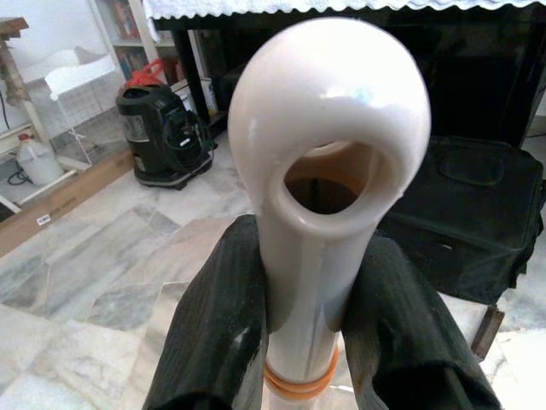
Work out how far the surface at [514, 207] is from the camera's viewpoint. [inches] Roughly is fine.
36 inches.

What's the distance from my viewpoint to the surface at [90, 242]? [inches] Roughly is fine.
49 inches.

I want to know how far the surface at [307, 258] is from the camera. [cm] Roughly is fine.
6 centimetres.

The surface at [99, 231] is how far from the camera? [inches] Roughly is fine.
51 inches.

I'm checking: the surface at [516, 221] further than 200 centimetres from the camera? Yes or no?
No.

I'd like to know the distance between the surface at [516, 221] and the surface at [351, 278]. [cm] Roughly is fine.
99 centimetres.

